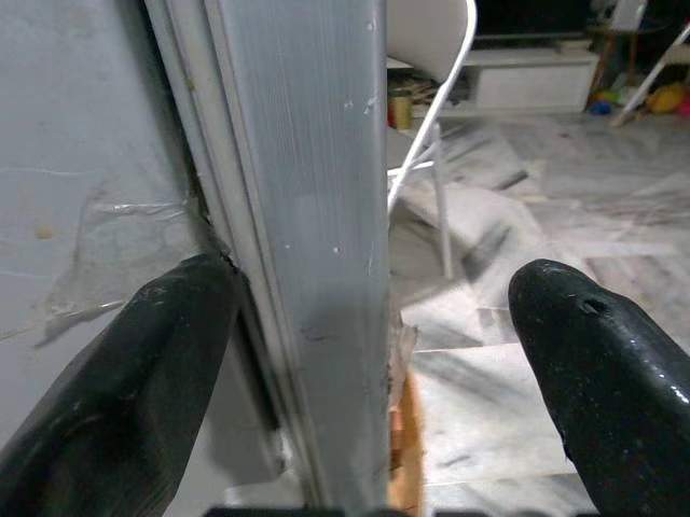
Say the depth of point 63,106. [cm] Digits only.
Answer: 8.3
Judge whether the fridge door seen at 314,215 lies more than 7 centimetres away from the camera.
Answer: yes
Relative to the camera, is point 413,487 farther off than point 88,210?
Answer: yes
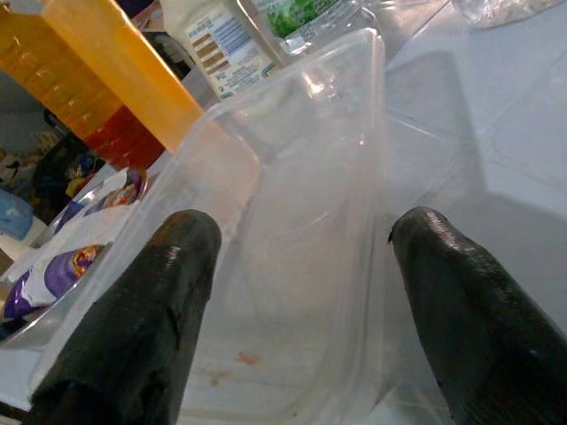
Say the depth of point 163,101. [cm] Digits only.
Answer: 30.1
Judge whether the tray seen at 292,239 lies more than 10 centimetres away from the camera.
Answer: yes
Relative to the camera, is point 519,176 farther off than point 437,297?
Answer: yes
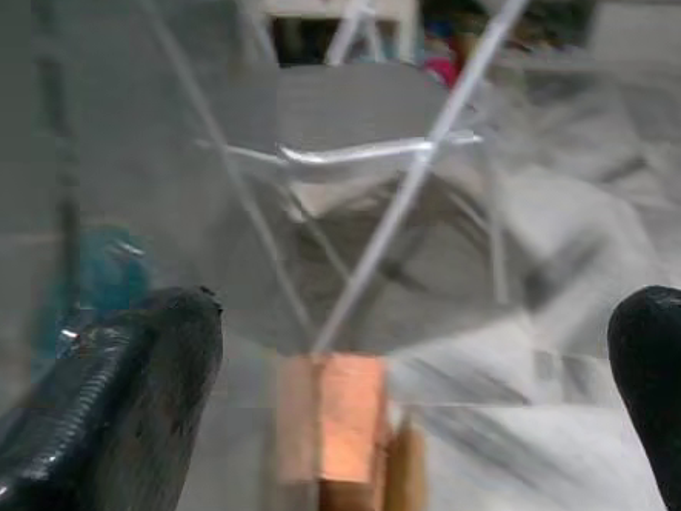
Say the depth of point 37,407. [cm] Digits only.
Answer: 6.5
Judge whether point 649,357 lies more than 6 centimetres away from the camera.
Answer: yes
Relative to the camera, is the blocks seen at 337,471 farther off than point 197,391?
Answer: yes
